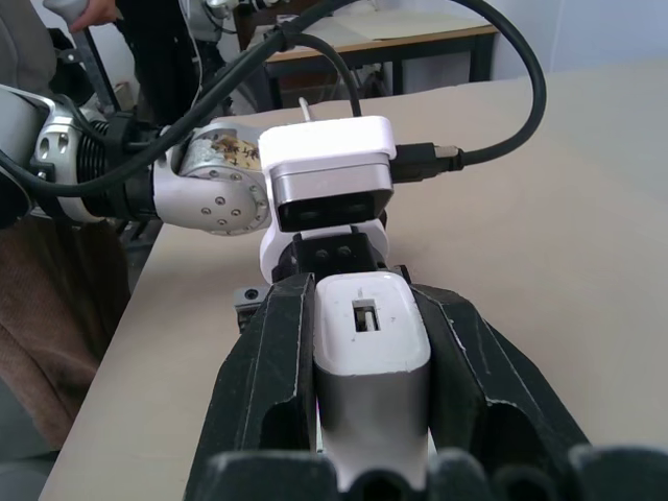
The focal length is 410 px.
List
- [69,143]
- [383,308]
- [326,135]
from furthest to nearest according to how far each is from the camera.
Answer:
[69,143], [326,135], [383,308]

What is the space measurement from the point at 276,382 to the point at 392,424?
0.099ft

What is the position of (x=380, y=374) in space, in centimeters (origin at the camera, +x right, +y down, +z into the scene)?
(0.9, 2.2, 7.2)

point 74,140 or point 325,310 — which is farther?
point 74,140

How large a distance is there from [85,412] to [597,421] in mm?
247

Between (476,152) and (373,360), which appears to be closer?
(373,360)

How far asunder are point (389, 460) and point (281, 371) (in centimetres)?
3.9

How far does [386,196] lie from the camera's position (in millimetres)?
153

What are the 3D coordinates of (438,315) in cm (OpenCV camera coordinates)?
(2.1, 1.2, 7.7)

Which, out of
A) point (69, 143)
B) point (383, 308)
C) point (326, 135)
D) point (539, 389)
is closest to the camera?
point (539, 389)

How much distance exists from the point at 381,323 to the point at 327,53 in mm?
138

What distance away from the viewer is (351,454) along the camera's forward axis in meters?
0.08

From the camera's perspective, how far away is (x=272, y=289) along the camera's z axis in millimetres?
87

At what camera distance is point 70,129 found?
0.23 metres

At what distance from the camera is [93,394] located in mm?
223

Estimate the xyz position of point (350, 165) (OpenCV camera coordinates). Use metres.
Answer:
(0.007, -0.029, 0.142)

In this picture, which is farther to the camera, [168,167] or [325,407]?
[168,167]

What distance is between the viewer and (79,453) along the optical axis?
193mm

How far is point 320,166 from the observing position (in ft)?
0.46

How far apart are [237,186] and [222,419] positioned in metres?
0.19

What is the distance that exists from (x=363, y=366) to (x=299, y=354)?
0.58 inches

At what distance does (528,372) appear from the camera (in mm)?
64

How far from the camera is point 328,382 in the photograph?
7.4 centimetres
